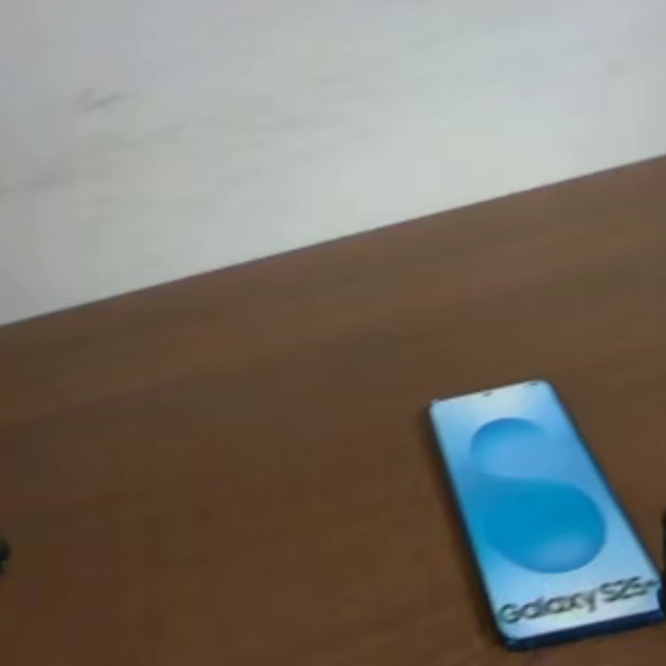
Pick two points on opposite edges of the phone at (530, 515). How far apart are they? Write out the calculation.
Actual size ≈ 7.3 cm
Opposite edges: (469, 535), (609, 491)
Size in pixels = √((609 - 469)² + (535 - 491)²) = 147 px
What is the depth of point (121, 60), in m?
0.556
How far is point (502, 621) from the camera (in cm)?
30.4
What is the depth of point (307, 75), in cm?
59.1
